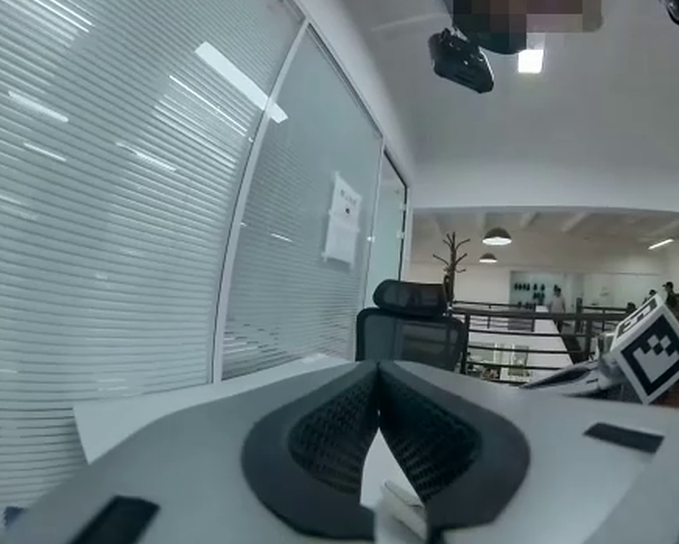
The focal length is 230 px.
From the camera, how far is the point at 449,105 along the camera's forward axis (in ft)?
7.22

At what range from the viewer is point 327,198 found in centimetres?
116.8

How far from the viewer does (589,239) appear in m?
3.71

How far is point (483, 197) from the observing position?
2146 millimetres

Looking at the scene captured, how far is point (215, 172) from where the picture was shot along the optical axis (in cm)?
67.1

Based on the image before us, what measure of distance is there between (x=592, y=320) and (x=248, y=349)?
283.0 centimetres

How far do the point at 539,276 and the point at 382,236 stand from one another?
5168 mm

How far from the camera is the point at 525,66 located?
988 millimetres

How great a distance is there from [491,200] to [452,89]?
4.488ft

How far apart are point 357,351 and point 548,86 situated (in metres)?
3.26

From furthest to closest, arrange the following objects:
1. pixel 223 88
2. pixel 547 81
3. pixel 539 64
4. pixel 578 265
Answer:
pixel 578 265 > pixel 547 81 > pixel 539 64 > pixel 223 88

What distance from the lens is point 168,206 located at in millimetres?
570

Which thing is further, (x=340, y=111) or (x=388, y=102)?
(x=388, y=102)

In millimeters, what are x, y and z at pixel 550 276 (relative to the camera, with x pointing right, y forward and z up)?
(5079, 4365, -250)

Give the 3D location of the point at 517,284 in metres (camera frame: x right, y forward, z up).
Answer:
(4.293, 4.738, -0.406)

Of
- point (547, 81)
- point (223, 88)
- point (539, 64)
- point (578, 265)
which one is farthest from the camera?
point (578, 265)

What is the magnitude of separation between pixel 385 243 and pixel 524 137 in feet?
7.04

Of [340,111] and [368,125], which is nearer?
[340,111]

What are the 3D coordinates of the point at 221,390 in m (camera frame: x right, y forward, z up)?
(-0.360, 0.664, -0.360)

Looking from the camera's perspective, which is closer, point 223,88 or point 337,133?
point 223,88

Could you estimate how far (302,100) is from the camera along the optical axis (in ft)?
3.02

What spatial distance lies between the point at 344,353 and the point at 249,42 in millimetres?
1609

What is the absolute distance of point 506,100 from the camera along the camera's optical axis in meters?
1.87
